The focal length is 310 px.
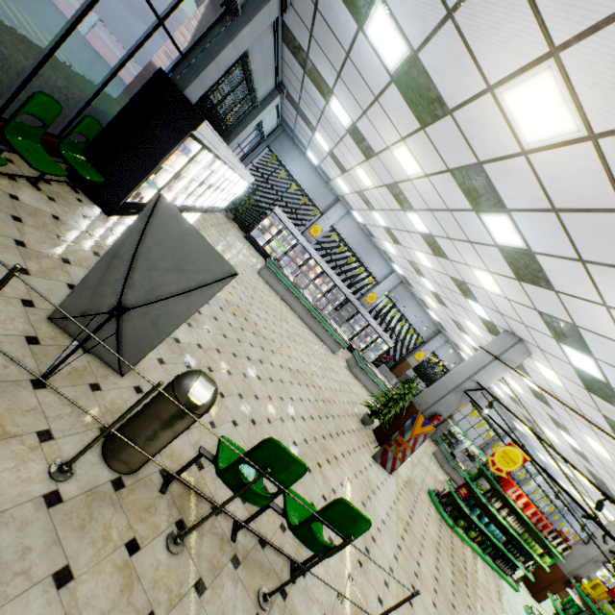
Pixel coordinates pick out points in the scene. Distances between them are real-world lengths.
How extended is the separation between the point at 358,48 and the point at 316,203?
1135 centimetres

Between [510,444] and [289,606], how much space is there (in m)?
6.25

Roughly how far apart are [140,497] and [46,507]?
647 mm

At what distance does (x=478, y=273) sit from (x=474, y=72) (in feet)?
16.8

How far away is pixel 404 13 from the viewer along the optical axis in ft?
12.6

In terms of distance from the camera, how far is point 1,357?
229 centimetres

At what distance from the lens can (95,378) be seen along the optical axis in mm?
2830

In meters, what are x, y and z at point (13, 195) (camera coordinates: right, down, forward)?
(-3.48, -1.33, 3.65)

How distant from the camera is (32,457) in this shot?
202 centimetres

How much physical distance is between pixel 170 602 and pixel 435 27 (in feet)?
19.7

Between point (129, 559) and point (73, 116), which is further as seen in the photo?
point (73, 116)

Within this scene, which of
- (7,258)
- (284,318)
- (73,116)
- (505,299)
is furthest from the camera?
(284,318)

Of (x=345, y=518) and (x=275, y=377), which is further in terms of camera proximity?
(x=275, y=377)

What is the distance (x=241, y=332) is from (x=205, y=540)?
4.21 meters

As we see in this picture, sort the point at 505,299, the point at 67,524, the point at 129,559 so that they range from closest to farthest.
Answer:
the point at 67,524 < the point at 129,559 < the point at 505,299

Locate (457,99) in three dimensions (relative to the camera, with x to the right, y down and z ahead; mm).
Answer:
(2004, -2772, 4098)

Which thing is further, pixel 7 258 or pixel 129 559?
pixel 7 258

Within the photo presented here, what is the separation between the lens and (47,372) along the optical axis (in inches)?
98.4

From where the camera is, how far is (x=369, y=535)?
4941mm

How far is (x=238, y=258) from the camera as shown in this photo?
1116 centimetres

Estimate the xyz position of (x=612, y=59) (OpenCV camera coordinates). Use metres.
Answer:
(2.40, -1.95, 2.42)

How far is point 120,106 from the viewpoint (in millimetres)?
5684

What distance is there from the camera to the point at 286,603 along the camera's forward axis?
111 inches
